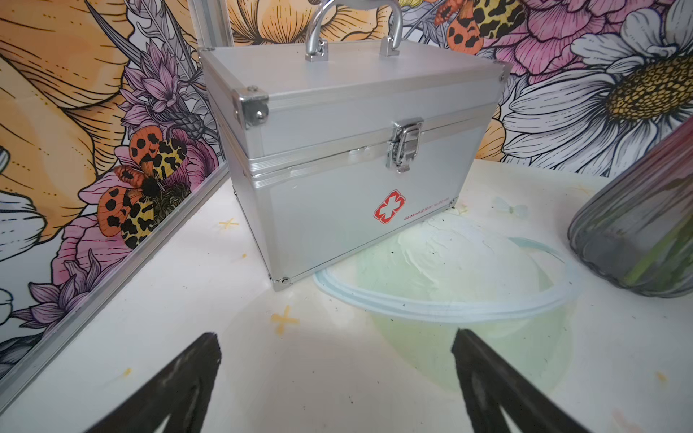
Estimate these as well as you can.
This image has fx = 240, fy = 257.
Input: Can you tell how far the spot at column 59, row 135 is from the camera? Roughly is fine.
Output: Close to 22 cm.
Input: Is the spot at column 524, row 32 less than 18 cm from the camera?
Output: No
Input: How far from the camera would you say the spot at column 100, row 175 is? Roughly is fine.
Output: Maybe 26 cm.
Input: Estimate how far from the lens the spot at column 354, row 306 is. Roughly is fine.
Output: Roughly 21 cm.
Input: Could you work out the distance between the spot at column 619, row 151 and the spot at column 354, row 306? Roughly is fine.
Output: It comes to 49 cm.
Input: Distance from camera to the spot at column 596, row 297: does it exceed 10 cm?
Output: Yes
